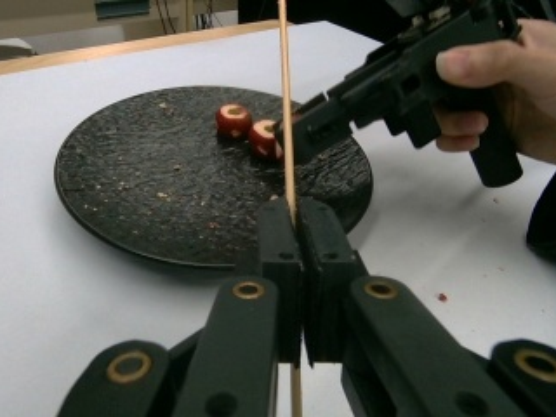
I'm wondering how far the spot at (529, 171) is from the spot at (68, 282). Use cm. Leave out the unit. 36.4
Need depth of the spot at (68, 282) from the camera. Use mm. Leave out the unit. 189
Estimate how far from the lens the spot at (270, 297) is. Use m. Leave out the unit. 0.069
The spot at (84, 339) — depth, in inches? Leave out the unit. 6.6
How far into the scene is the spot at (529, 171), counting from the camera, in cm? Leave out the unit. 33.7
